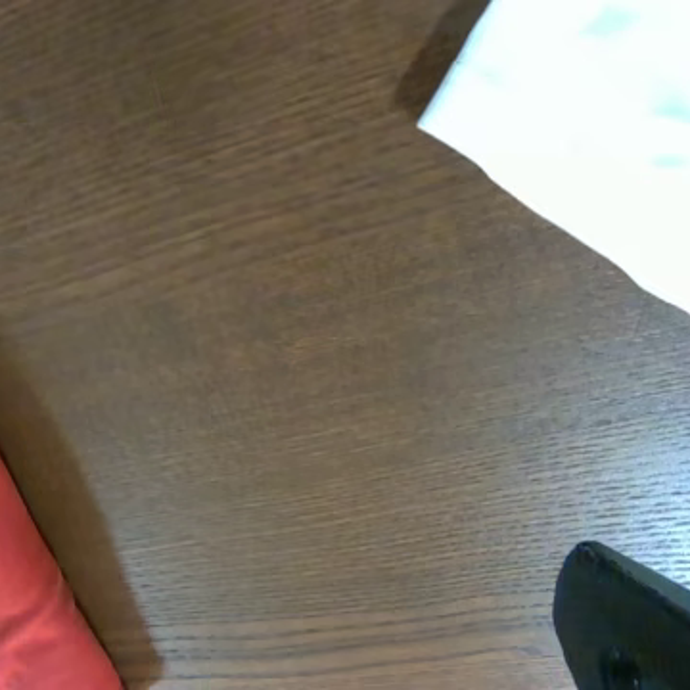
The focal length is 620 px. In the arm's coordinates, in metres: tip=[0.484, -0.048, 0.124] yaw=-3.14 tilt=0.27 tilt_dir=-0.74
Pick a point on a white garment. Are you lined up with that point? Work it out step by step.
White garment: at (675, 121)
Going straight down, the gripper lands at: (343, 354)
Gap right in the picture ≈ 0.090 m
Gap up in the picture ≈ 0.076 m
Picture right, in the arm's axes = (cos(yaw), sin(yaw)) = (cos(-3.14), sin(-3.14)) = (-1.000, -0.002)
Picture up, in the arm's axes = (-sin(yaw), cos(yaw)) = (0.002, -1.000)
Move = gap right · picture right + gap up · picture up = 0.090 · (-1.000, -0.002) + 0.076 · (0.002, -1.000) = (-0.090, -0.076) m
New position = tip + move = (0.484, -0.048) + (-0.090, -0.076) = (0.394, -0.124) m
Length of the move = √((-0.090)² + (-0.076)²) = 0.118 m
Lined up (within 0.02 m)? 0.118 ≥ 0.02, so no
